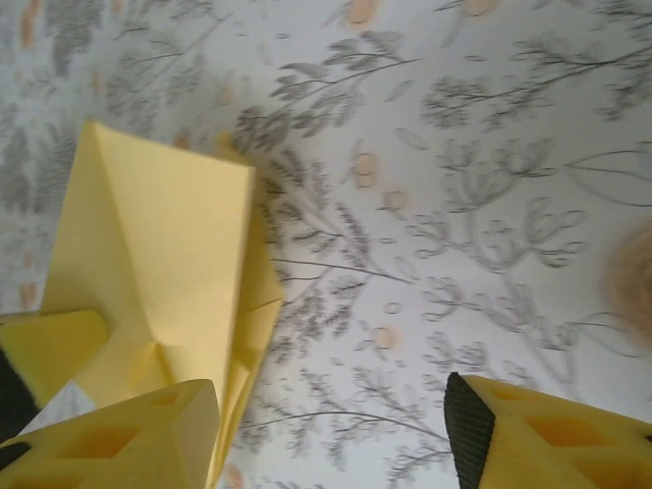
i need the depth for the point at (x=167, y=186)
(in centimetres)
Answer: 16.8
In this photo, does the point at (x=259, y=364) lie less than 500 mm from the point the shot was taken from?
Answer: yes
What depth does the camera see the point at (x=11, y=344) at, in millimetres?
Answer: 144
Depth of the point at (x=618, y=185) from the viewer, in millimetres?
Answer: 107
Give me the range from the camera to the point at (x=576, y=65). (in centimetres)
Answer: 11.1
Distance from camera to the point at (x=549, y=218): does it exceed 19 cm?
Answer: no
